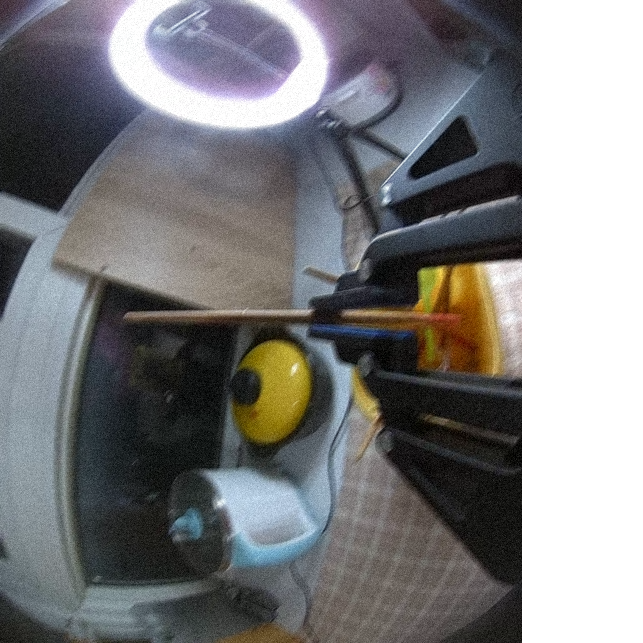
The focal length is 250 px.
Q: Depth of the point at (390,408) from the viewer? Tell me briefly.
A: About 7.1 centimetres.
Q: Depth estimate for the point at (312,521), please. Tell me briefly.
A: 25.4 centimetres or so.
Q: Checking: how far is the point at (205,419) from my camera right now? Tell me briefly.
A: 44.8 centimetres or so.
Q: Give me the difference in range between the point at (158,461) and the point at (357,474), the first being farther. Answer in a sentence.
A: The point at (158,461) is 11.5 centimetres farther back.
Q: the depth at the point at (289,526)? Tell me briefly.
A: Estimated at 23.8 centimetres.
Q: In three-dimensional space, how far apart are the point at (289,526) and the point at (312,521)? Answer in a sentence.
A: My estimate is 4.2 centimetres.
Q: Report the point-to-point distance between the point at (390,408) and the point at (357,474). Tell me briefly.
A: Just about 26.4 centimetres.
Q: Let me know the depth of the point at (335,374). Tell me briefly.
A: 34.0 centimetres or so.
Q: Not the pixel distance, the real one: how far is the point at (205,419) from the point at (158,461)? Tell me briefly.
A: About 12.6 centimetres apart.
